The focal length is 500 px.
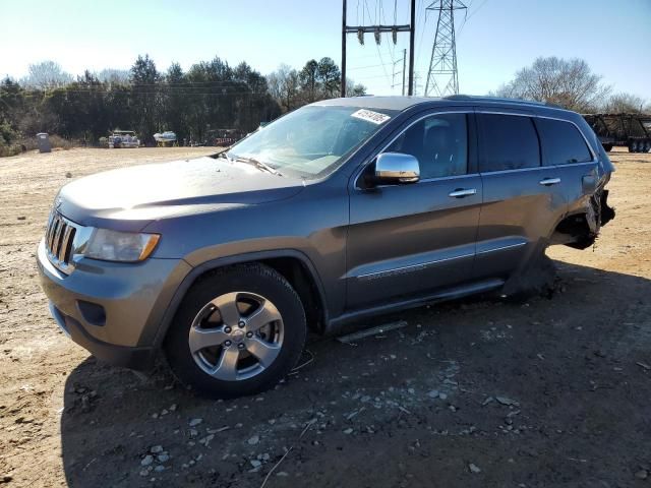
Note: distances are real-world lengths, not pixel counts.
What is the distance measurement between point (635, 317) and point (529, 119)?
2028mm

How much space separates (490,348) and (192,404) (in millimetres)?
2257

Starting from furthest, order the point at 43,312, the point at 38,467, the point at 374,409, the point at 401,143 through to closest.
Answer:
the point at 43,312
the point at 401,143
the point at 374,409
the point at 38,467

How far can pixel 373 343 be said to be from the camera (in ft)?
12.7

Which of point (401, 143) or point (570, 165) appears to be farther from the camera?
point (570, 165)

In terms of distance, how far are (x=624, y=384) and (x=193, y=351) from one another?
2.86 metres

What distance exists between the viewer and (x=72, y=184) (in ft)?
11.3

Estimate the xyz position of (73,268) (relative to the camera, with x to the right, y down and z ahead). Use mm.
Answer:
(-1385, 137, 2746)

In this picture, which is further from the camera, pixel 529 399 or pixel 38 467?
pixel 529 399

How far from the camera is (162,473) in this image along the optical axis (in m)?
2.48

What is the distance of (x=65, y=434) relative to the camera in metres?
2.77

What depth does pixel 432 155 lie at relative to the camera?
12.4 ft

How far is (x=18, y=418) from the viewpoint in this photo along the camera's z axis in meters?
2.90

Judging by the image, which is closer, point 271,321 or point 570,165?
point 271,321

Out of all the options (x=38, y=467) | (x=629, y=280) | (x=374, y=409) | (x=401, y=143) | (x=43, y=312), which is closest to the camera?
(x=38, y=467)

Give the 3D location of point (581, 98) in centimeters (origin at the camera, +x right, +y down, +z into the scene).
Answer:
(3281, -1872, 6400)

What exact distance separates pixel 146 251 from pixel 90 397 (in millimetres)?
1140

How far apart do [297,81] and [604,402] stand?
2884 inches

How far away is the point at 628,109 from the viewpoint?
60969 millimetres

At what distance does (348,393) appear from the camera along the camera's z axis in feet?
10.5

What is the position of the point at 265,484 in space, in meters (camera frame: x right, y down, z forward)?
(-0.29, 1.16, 2.41)

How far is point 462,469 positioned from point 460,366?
110cm

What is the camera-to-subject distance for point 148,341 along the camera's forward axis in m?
2.75
